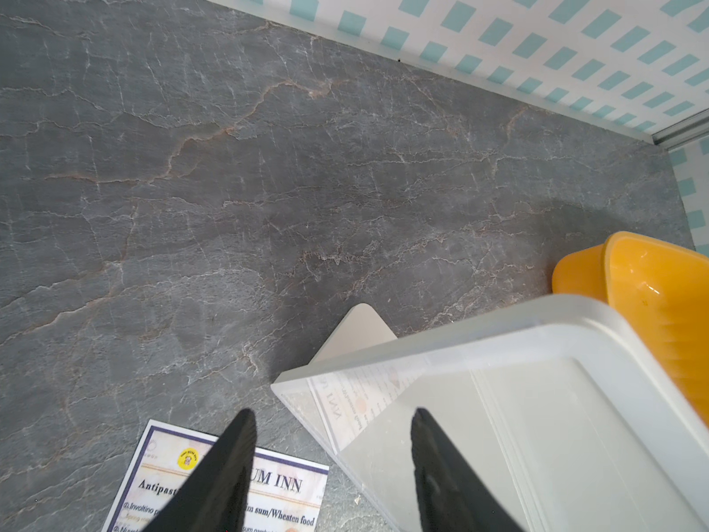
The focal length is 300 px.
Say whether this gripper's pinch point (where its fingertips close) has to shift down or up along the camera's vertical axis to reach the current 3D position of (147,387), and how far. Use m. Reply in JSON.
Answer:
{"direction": "down", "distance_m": 0.033}

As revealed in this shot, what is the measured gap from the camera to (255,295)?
243 millimetres

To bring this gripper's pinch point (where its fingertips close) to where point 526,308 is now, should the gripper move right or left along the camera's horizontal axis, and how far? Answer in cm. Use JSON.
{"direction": "right", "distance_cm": 5.5}

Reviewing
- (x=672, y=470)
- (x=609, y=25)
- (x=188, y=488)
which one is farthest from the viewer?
(x=609, y=25)

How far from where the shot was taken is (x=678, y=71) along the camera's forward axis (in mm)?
482

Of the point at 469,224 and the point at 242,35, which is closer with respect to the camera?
the point at 242,35

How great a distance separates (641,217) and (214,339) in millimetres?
647

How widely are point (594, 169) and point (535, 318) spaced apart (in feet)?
1.766

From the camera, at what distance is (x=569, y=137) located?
47.8cm

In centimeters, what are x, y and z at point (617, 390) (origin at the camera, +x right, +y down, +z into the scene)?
(6.4, 2.8, 8.0)

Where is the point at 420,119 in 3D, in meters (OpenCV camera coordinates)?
(0.077, -0.165, 0.359)

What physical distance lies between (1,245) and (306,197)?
8.70 inches

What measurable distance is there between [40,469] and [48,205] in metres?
0.162

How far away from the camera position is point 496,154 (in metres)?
0.402

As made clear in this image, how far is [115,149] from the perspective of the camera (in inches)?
8.57

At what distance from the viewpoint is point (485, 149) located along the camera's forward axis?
0.395m

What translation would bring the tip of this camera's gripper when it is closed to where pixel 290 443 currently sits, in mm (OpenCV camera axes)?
(-43, 83, 139)

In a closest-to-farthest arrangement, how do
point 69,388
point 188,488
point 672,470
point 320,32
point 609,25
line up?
point 188,488
point 672,470
point 69,388
point 320,32
point 609,25

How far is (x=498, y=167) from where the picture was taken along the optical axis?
0.399 meters

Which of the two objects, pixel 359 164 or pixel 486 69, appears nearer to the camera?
pixel 359 164

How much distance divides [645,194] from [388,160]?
1.607ft

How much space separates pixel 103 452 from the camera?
0.608 feet

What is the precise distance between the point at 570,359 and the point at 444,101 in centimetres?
37.3

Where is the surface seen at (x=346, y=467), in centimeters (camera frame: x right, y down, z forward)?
(-0.8, 14.7, 23.7)

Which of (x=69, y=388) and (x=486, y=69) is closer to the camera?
(x=69, y=388)

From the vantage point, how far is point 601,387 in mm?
81

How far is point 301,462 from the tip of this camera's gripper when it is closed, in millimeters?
173
